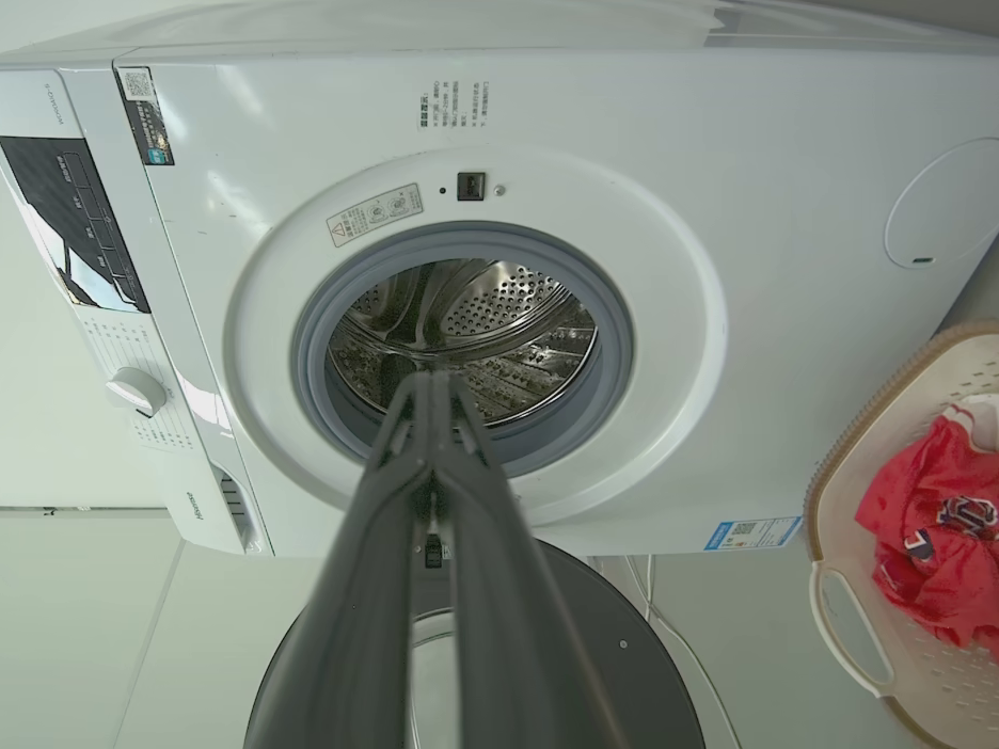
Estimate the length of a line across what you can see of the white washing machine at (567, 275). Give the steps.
Real span ≈ 80.5 cm
Edge pixels: (54, 275), (969, 275)
Span in pixels = 969 − 54 = 915 px
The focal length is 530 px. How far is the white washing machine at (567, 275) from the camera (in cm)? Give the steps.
Depth = focal length × real span / span in pixels = 530 × 80.5 / 915 = 46.6 cm
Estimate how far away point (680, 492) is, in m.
0.63
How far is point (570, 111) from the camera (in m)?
0.36
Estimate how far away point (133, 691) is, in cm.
116.3
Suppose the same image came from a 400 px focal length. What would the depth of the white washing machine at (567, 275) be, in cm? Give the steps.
Depth = focal length × real span / span in pixels = 400 × 80.5 / 915 = 35.2 cm
